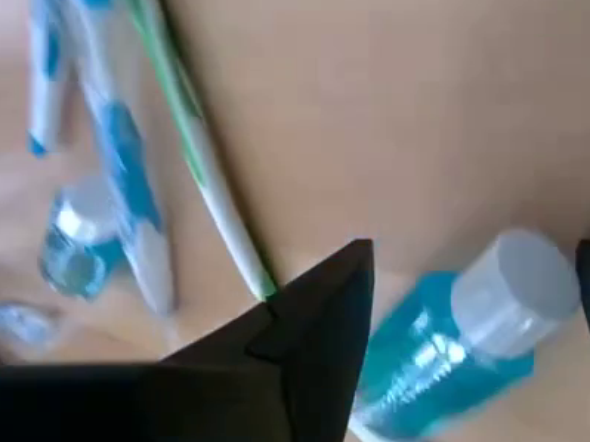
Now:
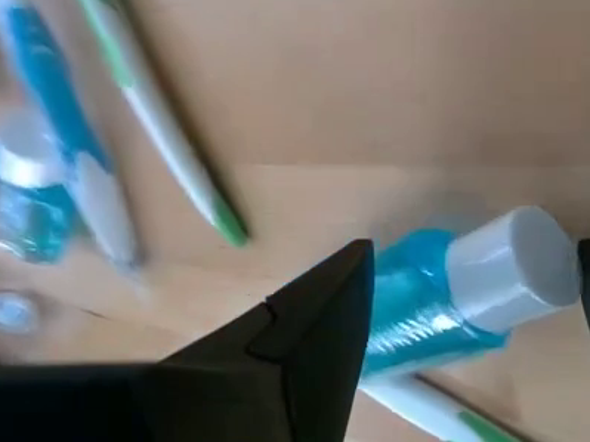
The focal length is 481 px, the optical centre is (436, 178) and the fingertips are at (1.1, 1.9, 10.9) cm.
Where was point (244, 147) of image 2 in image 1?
[293, 233]
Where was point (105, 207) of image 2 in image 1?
[153, 266]
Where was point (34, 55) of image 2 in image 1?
[119, 144]
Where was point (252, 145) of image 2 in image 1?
[300, 230]
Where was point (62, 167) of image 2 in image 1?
[123, 231]
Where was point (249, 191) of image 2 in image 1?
[291, 270]
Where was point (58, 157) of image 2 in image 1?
[119, 220]
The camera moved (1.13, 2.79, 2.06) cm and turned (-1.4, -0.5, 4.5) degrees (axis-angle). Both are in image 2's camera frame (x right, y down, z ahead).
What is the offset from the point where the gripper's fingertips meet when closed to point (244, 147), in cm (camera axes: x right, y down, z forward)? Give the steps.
In image 1: (293, 233)
Lens distortion: small
With the camera's turn undone = (293, 233) rotated by (1.4, 0.5, -4.5) degrees = (302, 232)
Shift in y = 232 - 147 = 85 px
Pixels from centre = 232 - 178 = 54 px
Depth = (focal length * move down - pixels from centre * move ahead) / shift = (481 * 2.79 - 54 * 2.06) / 85 = (1341.99 - 111.24) / 85 = 1230.75 / 85 = 14.5 cm
Right of the camera = (x - centre x) * depth / focal length = (244 - 436) * 14.5 / 481 = -5.8 cm
Down from the camera = (y - centre y) * depth / focal length = (147 - 178) * 14.5 / 481 = -0.9 cm
Offset = (right, down, depth) - fingertips = (-5.8, -0.9, 14.5) - (1.1, 1.9, 10.9) = (-6.9, -2.8, 3.6) cm
Between the fingers? no
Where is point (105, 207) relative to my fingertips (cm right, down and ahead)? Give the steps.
In image 1: (153, 266)
Lens distortion: small
With the camera's turn undone = (153, 266) rotated by (1.4, 0.5, -4.5) degrees = (167, 275)
Shift in y = 275 - 207 = 68 px
Pixels from centre = 275 - 178 = 97 px
Depth = (focal length * move down - pixels from centre * move ahead) / shift = (481 * 2.79 - 97 * 2.06) / 68 = (1341.99 - 199.82) / 68 = 1142.17 / 68 = 16.8 cm
Right of the camera = (x - centre x) * depth / focal length = (105 - 436) * 16.8 / 481 = -11.6 cm
Down from the camera = (y - centre y) * depth / focal length = (207 - 178) * 16.8 / 481 = 1.0 cm
Offset = (right, down, depth) - fingertips = (-11.6, 1.0, 16.8) - (1.1, 1.9, 10.9) = (-12.7, -0.9, 5.9) cm
Between the fingers? no
